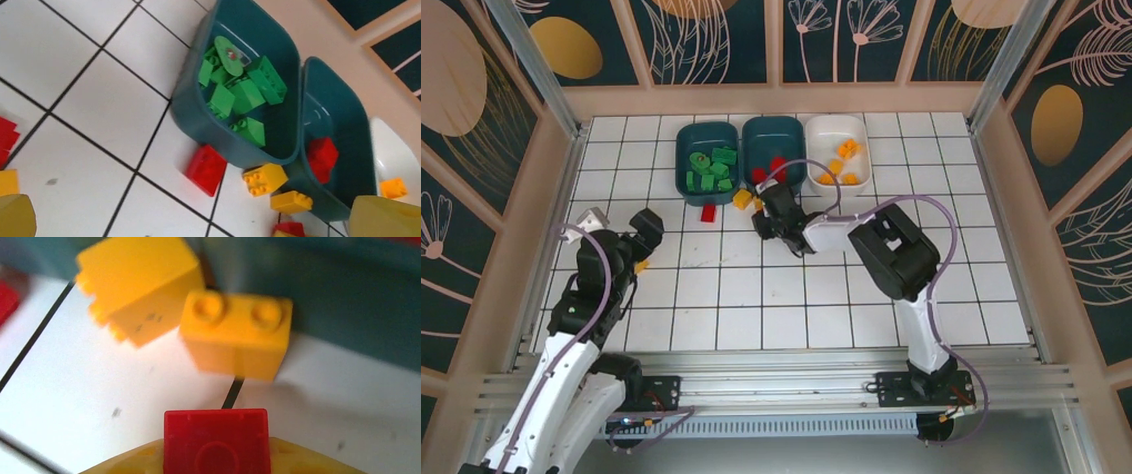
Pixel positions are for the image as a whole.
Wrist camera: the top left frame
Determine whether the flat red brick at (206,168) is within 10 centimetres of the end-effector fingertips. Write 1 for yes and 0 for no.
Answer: 0
